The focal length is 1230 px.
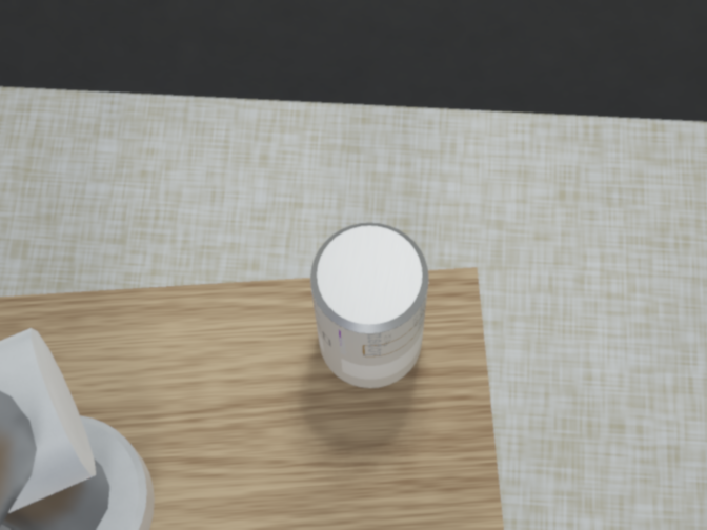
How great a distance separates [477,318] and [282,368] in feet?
0.428

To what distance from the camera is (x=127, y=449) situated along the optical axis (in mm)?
738

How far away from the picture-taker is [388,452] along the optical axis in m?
0.769

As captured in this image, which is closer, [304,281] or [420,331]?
[420,331]

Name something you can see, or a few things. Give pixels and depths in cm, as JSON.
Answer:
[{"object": "can", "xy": [369, 303], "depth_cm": 67.5}]

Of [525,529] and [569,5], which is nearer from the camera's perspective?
[525,529]

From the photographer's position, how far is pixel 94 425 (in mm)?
742

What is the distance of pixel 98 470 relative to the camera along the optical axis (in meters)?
0.707

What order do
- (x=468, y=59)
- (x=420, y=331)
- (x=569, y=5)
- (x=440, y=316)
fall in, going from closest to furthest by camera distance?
(x=420, y=331)
(x=440, y=316)
(x=569, y=5)
(x=468, y=59)

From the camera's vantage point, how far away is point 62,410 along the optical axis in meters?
0.571

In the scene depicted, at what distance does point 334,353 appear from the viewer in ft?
2.419

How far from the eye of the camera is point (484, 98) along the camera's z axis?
1273mm

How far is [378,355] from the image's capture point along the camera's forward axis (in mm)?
714

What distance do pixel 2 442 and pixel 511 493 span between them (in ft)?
1.235

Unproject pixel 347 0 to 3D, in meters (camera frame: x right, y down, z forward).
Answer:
(-0.005, -0.241, 1.120)

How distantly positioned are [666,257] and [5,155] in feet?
1.489

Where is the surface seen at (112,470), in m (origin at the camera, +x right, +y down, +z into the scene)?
(-0.144, 0.123, 0.732)

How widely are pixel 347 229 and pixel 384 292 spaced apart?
4.3cm
